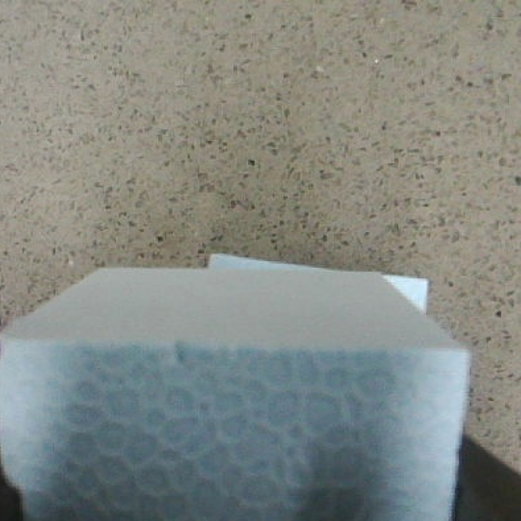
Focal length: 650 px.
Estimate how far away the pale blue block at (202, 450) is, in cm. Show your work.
True span ≈ 5.7 cm
Edges: (0, 449), (456, 452)
Span in the image = √((456 − 0)² + (452 − 449)²) = 456 px
Distance from the camera = focal length × true span ÷ span in the image = 650 × 5.7 ÷ 456 = 8.1 cm
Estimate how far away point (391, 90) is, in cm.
23.5
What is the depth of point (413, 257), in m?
0.225
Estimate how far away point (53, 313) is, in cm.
9.0
